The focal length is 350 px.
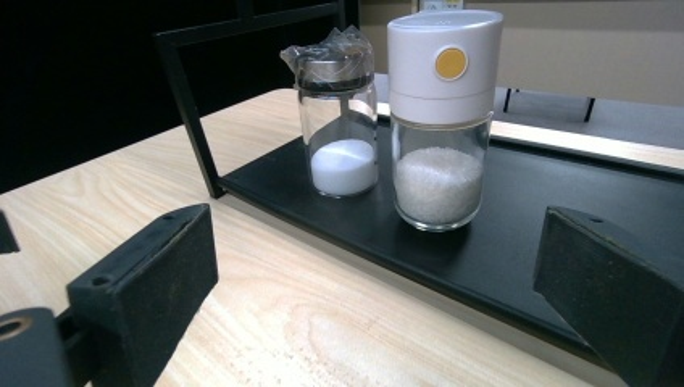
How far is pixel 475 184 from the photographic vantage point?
8.56 inches

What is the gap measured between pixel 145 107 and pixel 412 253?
35.02 inches

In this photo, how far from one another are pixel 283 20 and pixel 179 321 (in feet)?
1.034

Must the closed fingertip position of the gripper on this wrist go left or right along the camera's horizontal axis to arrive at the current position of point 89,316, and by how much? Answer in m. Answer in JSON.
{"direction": "left", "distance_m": 0.045}

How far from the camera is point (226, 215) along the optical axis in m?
0.296

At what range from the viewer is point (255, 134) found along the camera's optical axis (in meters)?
0.443

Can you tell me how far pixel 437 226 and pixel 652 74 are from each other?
4.706 ft

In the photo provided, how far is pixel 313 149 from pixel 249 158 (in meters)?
0.142

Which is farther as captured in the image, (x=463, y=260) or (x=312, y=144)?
(x=312, y=144)

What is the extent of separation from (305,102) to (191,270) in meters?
0.197

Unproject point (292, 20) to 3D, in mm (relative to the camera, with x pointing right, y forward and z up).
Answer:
(-46, 330, 164)

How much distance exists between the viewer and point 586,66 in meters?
1.272

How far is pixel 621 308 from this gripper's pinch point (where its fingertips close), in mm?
66

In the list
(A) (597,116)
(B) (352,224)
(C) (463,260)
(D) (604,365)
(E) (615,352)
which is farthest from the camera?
(A) (597,116)

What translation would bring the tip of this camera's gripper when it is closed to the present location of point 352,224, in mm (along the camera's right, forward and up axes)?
(-1, 142, -16)

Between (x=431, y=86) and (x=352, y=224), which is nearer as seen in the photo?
(x=431, y=86)

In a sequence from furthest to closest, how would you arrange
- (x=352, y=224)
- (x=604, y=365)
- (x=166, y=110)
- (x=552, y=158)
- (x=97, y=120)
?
(x=166, y=110) → (x=97, y=120) → (x=552, y=158) → (x=352, y=224) → (x=604, y=365)

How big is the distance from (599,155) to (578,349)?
200 millimetres

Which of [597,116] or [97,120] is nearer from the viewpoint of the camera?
[97,120]

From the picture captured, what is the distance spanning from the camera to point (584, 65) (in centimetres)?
127.5

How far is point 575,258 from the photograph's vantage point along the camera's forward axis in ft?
0.263

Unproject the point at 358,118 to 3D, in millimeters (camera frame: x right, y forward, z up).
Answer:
(12, 251, 54)

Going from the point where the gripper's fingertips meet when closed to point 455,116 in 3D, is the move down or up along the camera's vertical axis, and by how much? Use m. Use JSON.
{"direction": "up", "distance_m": 0.047}

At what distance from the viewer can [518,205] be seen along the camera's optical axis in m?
0.258

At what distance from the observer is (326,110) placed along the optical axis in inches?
9.64

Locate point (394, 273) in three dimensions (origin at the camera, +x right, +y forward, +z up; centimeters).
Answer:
(3.4, 22.6, -5.1)

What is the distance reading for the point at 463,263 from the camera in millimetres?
214
